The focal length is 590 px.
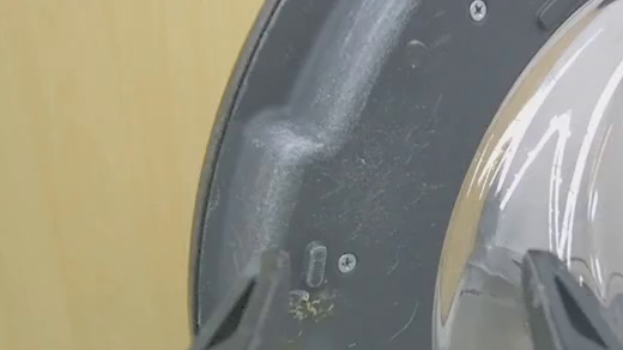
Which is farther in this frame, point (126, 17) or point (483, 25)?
point (126, 17)

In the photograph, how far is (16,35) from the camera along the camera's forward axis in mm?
654

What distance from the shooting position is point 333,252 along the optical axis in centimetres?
22.0

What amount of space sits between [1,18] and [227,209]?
0.527 meters

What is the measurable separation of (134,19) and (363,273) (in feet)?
1.912

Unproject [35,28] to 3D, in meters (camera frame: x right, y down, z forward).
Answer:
(-0.276, -0.147, 0.663)

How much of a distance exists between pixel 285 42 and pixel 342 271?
0.086m

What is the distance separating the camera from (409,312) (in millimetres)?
240

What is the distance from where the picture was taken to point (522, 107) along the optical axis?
236mm

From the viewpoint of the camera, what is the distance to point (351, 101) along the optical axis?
21.1cm

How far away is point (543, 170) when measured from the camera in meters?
0.228

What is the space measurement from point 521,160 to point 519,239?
3.3cm

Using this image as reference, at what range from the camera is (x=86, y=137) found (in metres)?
0.716

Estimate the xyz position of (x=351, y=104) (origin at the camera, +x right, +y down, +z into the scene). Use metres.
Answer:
(0.014, -0.024, 0.211)

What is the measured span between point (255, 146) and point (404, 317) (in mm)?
93

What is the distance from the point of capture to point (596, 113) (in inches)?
8.97

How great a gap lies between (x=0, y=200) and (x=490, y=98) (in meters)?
0.592

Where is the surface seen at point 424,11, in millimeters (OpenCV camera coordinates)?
(41, -59, 214)

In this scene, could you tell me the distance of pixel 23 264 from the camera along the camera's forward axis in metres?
0.698
